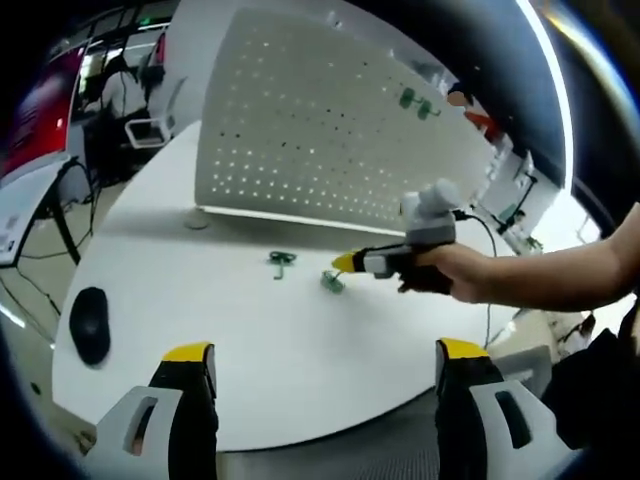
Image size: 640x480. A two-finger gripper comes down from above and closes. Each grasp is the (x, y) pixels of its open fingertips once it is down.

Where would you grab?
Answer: [[273, 248], [288, 271]]

